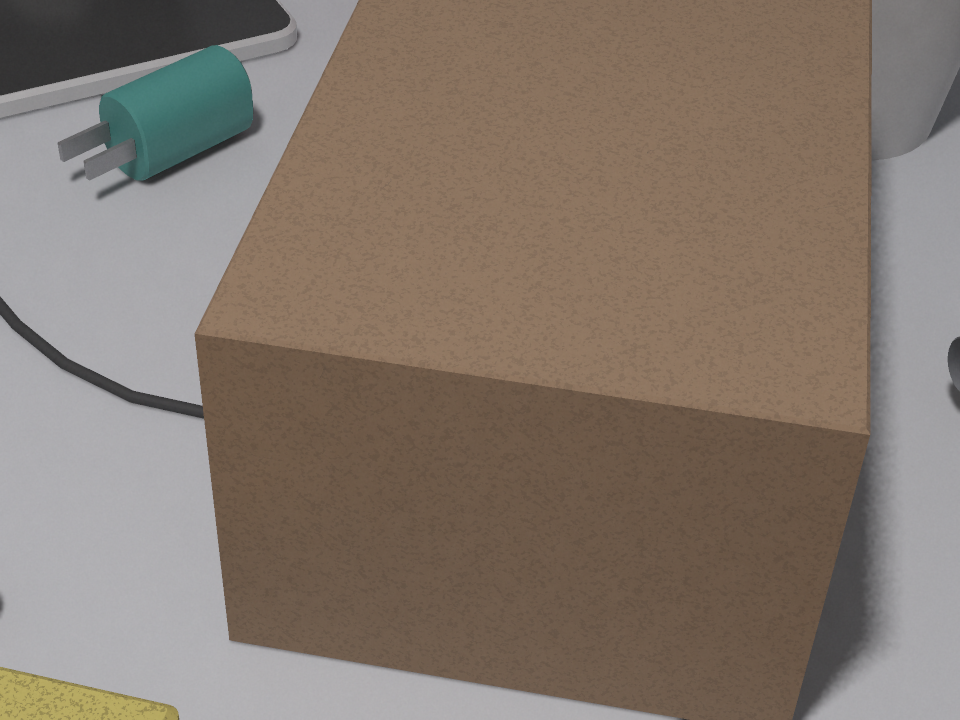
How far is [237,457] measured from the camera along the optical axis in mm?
313

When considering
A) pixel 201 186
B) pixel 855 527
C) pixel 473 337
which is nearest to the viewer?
pixel 473 337

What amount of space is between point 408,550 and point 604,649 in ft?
0.15

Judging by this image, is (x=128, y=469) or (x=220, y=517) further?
(x=128, y=469)

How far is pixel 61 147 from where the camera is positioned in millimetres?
465

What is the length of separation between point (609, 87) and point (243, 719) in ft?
0.52

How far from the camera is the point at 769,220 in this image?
0.32 m

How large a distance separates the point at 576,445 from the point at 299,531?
6.5 cm

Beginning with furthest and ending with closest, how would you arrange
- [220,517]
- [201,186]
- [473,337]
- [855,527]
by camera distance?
[201,186] > [855,527] > [220,517] > [473,337]

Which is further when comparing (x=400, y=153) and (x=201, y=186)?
(x=201, y=186)

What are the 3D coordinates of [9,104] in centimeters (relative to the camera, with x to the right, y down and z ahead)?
(-14.7, -8.0, 50.0)

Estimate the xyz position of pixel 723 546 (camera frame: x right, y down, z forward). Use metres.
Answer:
(0.046, 0.035, 0.304)

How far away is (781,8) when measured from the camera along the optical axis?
0.39 m

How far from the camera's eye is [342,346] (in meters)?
0.29

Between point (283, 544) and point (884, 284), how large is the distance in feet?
0.69

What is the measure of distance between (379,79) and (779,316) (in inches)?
4.40

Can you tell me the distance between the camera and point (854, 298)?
12.03 inches

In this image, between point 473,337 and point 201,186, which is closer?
point 473,337

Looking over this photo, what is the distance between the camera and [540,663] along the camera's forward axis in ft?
1.11

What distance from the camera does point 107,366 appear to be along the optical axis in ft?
1.37

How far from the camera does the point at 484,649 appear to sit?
1.108 ft

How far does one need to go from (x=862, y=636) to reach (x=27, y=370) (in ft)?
0.72

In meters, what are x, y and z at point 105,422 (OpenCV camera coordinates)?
(-0.095, 0.016, 0.403)
